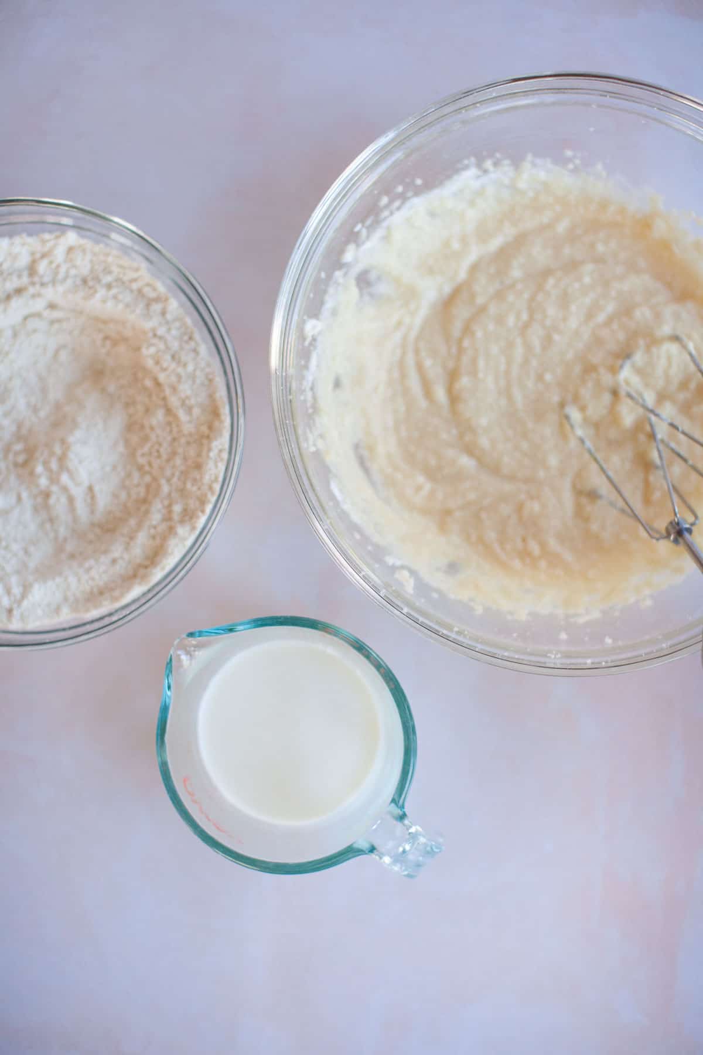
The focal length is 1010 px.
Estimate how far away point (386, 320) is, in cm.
40.0
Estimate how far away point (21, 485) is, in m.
0.378
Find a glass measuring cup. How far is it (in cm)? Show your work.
Pixel: (246, 825)
Edge pixels: (167, 669), (415, 874)
Size in pixels = √((415 − 167)² + (874 − 669)²) = 322 px
Real size ≈ 12.0 cm
Depth = focal length × real size / size in pixels = 1010 × 12.0 / 322 = 37.6 cm
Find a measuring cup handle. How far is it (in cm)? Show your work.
Pixel: (401, 843)
Edge pixels: (372, 826), (430, 860)
Size in pixels = √((430 − 372)² + (860 − 826)²) = 67 px
Real size ≈ 2.4 cm
Depth = focal length × real size / size in pixels = 1010 × 2.4 / 67 = 36.2 cm
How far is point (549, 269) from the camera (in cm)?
39.4
